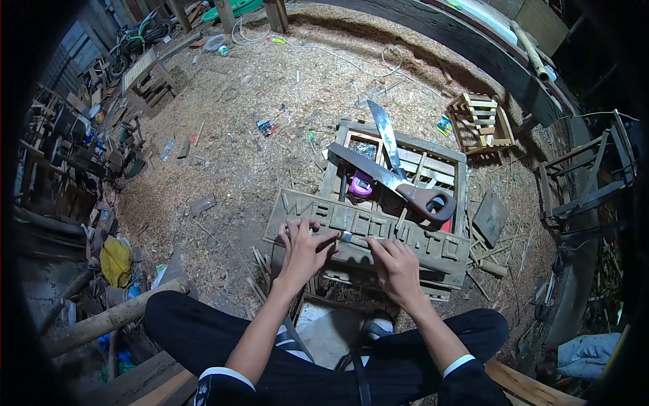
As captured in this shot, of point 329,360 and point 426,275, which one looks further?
point 329,360

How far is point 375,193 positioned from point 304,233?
21.0cm

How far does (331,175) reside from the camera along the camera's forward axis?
0.51 meters

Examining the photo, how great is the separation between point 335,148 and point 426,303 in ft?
1.35

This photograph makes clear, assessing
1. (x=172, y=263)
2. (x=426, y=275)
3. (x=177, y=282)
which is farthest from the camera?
(x=172, y=263)

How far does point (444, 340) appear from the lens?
0.29 m

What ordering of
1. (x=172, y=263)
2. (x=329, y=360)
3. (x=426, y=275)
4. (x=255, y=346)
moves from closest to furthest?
(x=255, y=346)
(x=426, y=275)
(x=329, y=360)
(x=172, y=263)

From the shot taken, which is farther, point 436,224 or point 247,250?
point 247,250

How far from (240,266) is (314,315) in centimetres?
42.6

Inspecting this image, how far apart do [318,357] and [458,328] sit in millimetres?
458

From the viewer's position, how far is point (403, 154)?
54.4 cm

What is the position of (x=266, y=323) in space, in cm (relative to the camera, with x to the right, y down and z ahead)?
(-11.5, 20.1, 31.4)

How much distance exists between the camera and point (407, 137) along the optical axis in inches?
20.88

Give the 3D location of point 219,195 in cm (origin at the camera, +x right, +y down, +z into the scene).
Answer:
(-53.9, -6.5, 89.3)

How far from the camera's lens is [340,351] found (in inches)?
22.59

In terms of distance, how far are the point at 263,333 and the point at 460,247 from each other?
18.82 inches

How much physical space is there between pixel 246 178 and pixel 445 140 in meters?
1.04

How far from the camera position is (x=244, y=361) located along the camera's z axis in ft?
0.88

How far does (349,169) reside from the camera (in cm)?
51.5

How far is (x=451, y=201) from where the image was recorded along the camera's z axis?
1.502ft

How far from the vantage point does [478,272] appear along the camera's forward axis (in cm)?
83.5

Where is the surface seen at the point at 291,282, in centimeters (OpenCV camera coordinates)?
(-7.4, 13.5, 36.1)

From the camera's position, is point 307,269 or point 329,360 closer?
point 307,269
